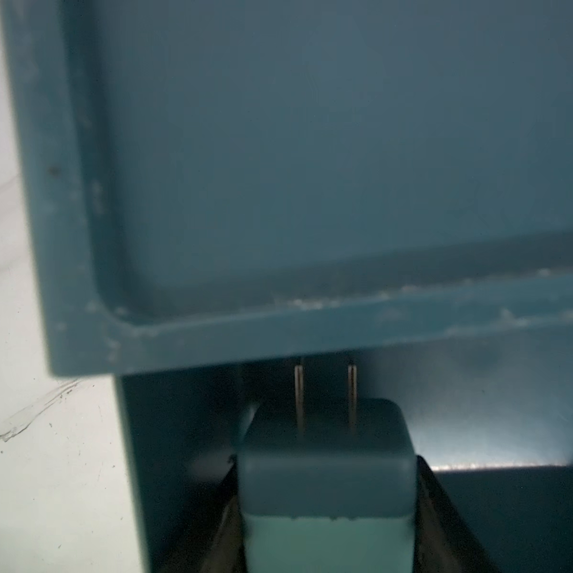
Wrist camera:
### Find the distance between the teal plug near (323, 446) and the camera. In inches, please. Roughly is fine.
3 inches

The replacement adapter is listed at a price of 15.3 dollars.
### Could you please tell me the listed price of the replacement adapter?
15.3 dollars

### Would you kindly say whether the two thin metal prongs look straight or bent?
The two metal prongs look straight.

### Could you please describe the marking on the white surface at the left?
The white surface has thin, dark, irregular lines on it.

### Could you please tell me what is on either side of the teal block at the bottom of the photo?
The teal block is between two dark gripper fingers.

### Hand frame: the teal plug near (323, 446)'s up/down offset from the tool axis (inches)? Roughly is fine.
Up by 1 inch

